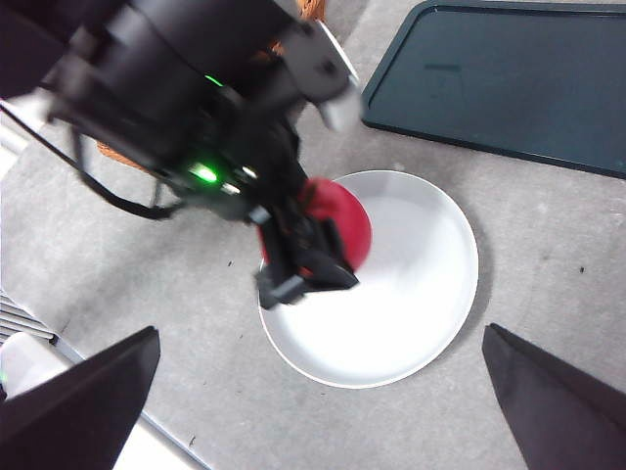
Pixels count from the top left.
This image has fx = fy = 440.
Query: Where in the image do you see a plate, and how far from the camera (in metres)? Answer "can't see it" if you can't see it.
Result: (421, 295), 0.341 m
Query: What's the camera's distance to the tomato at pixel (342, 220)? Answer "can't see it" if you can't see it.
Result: Around 0.286 m
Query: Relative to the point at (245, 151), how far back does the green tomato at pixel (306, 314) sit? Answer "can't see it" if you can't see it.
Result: can't see it
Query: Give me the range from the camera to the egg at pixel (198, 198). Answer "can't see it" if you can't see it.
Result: can't see it
